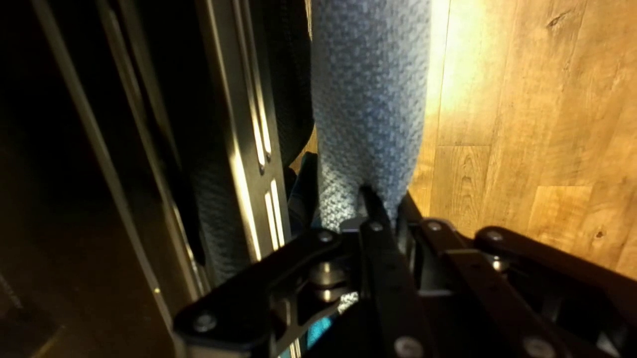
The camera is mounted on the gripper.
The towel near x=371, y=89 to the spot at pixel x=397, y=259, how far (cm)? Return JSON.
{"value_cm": 6.9}

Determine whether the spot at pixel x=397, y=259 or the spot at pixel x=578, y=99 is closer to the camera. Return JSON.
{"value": "spot at pixel x=397, y=259"}

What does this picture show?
It shows a close view of a dark gripper at a light blue-grey cloth, between a dark, shiny appliance-like surface and a wood-look floor.

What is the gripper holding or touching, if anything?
It appears to be touching or gripping a light blue-grey textured cloth.

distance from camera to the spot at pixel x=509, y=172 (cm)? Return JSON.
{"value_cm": 107.9}

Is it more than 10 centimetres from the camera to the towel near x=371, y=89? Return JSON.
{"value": true}

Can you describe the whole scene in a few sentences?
A dark gripper reaches in from the bottom of the view, next to a light blue-grey textured cloth. To the left is a dark, shiny surface with metallic strips and slots, which looks like part of an appliance. To the right is a light brown wood-look floor, brightly lit near the top.

